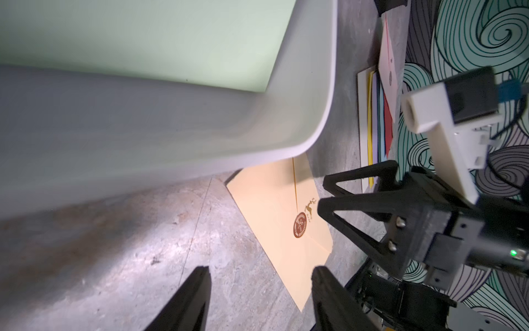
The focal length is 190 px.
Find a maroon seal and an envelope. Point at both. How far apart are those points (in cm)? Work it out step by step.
Maroon seal: at (300, 223), depth ≈ 23.6 cm
Envelope: at (272, 190), depth ≈ 19.3 cm
Gap across the image ≈ 5.8 cm
Depth gap = 23.6 - 19.3 = 4.3 cm
Total distance = √(gap across the image² + depth gap²) = √(5.8² + 4.3²) = 7.2 cm
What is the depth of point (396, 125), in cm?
54.8
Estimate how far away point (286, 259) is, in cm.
22.2
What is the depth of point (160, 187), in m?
0.118
